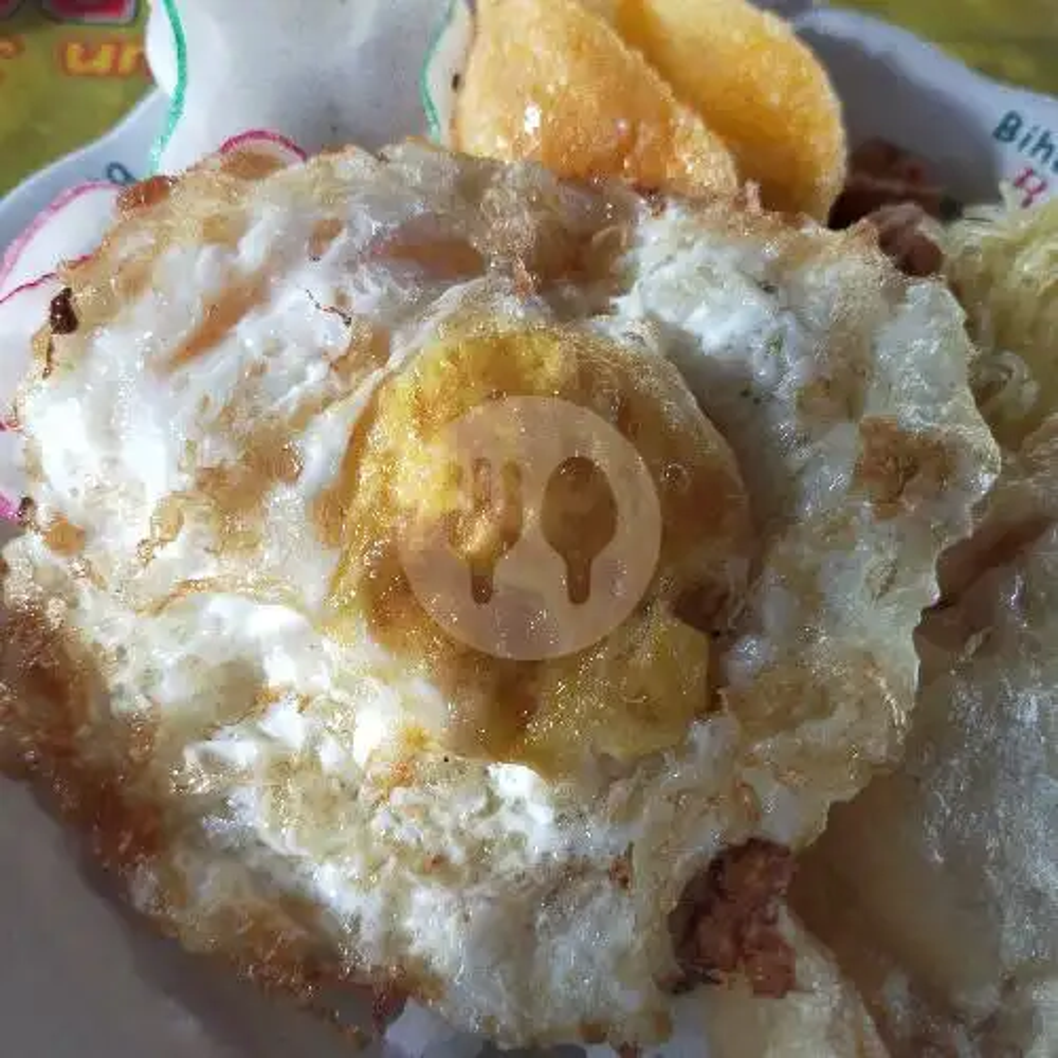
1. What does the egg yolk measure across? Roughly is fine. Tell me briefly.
0.04 m
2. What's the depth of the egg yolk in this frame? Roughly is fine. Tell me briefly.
Close to 0.18 m.
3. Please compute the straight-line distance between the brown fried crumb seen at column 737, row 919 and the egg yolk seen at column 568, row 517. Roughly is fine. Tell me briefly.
My estimate is 0.05 m.
